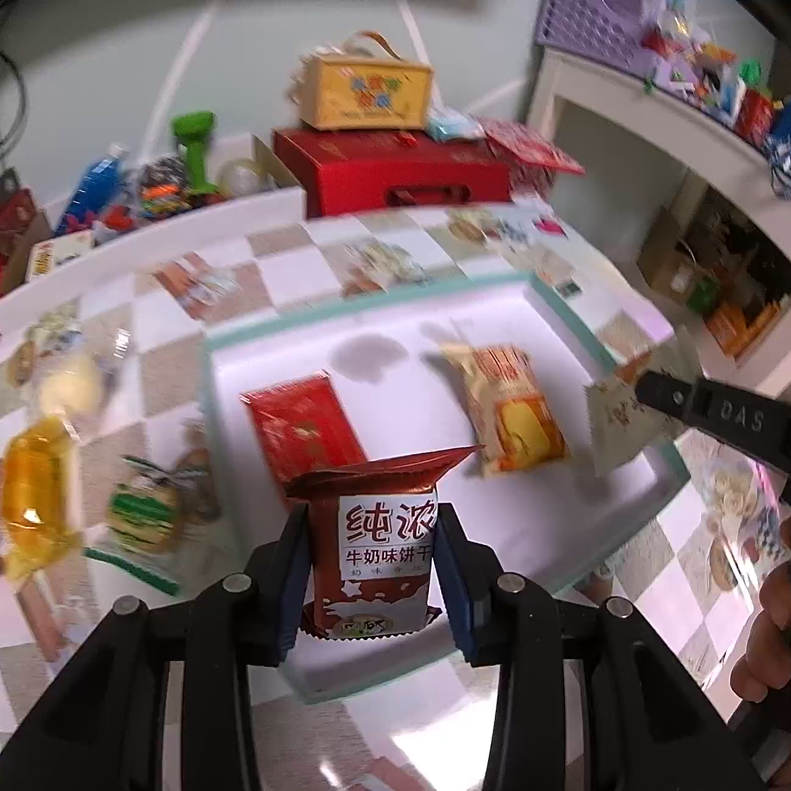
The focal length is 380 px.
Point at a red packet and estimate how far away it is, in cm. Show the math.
Pixel: (304, 426)
Edge pixels: (261, 445), (344, 411)
Span in the image = √((344 - 261)² + (445 - 411)²) = 90 px
True span ≈ 5.6 cm
Depth = focal length × true span / span in the image = 380 × 5.6 / 90 = 23.6 cm
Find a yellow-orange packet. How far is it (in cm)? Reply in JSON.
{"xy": [511, 414], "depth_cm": 20.4}
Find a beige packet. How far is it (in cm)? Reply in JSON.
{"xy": [614, 420], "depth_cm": 18.0}
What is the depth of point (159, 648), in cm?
6.3
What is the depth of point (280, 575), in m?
0.083
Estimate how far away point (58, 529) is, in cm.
17.5
